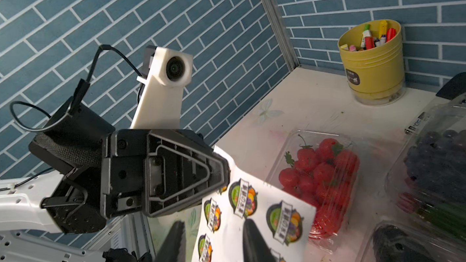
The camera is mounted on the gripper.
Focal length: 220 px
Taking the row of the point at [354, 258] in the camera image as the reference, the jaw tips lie above it.
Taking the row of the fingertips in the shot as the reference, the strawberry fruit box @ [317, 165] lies above it.
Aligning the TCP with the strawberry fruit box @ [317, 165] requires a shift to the right.
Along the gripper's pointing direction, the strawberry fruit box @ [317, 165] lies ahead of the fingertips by 28 cm.
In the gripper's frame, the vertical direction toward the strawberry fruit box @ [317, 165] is down.
